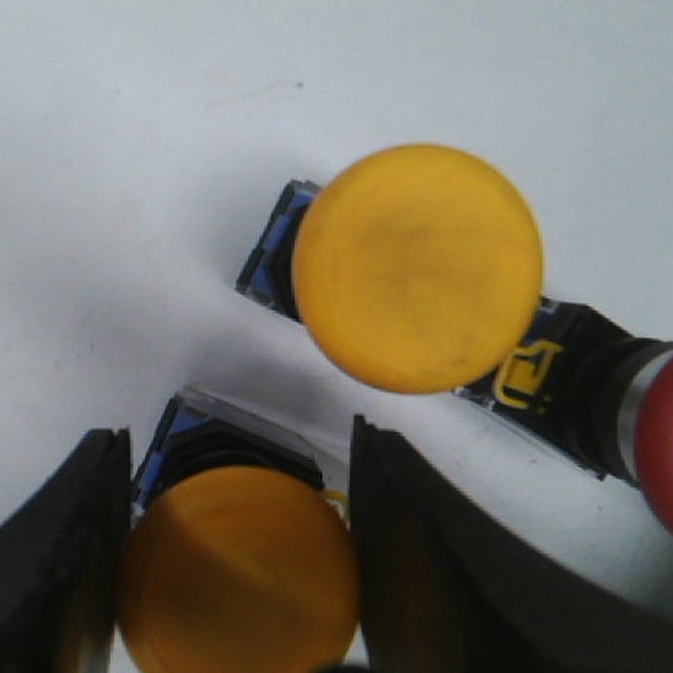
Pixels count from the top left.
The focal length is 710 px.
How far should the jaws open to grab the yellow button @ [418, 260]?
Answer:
It's about 3.8 centimeters across.
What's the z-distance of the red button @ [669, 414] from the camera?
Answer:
11.2 centimeters from the camera.
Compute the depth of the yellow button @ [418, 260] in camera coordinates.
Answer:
Close to 10.6 centimeters.
